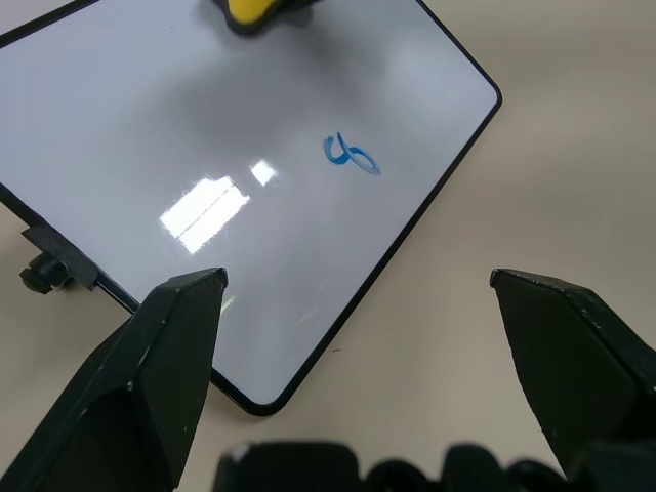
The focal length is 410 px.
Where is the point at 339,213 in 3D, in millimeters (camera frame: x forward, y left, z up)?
(203, -7, 19)

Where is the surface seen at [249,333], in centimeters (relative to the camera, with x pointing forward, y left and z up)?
(17.2, 3.3, -3.5)

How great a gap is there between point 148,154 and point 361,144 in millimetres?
107

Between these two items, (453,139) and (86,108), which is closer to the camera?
(86,108)

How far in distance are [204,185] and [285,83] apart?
7.2 centimetres

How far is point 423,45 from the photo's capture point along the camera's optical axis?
255 millimetres

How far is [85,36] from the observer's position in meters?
0.168

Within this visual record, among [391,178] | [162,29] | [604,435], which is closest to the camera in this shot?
[604,435]

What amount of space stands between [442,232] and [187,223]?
0.444ft

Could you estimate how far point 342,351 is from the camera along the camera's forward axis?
0.622 ft

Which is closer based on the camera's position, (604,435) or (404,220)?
(604,435)

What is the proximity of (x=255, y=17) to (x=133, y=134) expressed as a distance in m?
0.088

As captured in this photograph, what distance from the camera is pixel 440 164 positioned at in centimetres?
23.9

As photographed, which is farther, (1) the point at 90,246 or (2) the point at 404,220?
(2) the point at 404,220

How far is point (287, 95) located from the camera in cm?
20.4

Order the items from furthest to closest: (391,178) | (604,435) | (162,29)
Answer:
(391,178)
(162,29)
(604,435)

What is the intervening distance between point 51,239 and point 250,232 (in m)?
0.076

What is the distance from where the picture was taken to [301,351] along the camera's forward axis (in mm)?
180

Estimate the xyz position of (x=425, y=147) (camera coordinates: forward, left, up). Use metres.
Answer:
(0.237, -0.059, 0.062)

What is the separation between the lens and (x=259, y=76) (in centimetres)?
20.0

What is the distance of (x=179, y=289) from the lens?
3.03 inches

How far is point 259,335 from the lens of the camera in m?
0.173
